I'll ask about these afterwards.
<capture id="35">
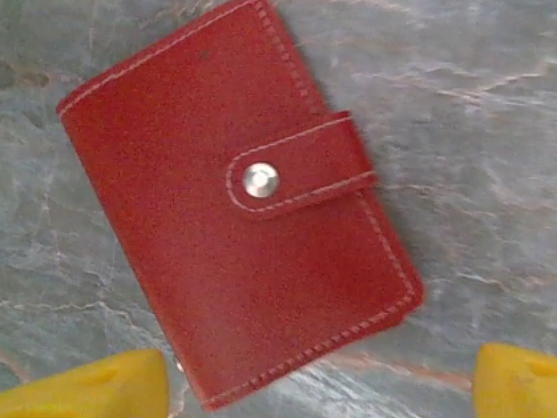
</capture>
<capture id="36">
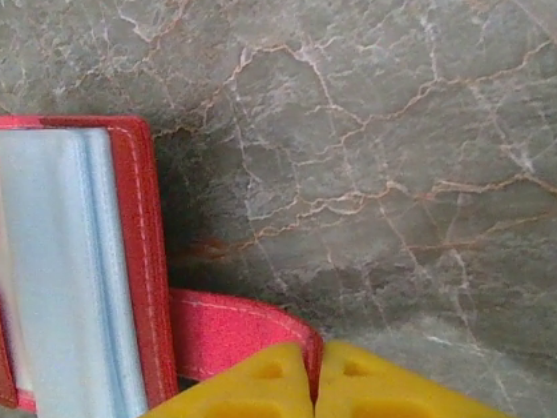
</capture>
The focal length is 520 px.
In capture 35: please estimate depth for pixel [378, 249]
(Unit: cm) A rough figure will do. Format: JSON {"estimate_cm": 15}
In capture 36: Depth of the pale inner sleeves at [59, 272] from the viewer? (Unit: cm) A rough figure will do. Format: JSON {"estimate_cm": 12}
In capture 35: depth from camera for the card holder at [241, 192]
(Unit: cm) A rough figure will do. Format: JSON {"estimate_cm": 15}
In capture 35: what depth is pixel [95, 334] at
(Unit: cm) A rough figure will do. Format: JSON {"estimate_cm": 19}
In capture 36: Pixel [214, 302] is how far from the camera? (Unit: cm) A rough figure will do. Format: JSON {"estimate_cm": 12}
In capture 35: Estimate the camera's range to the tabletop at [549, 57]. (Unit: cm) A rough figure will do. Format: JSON {"estimate_cm": 14}
